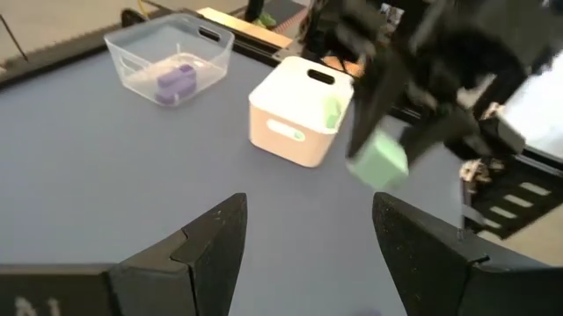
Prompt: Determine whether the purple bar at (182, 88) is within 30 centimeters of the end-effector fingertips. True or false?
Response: false

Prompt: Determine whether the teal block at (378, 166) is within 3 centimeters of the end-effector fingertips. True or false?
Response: false

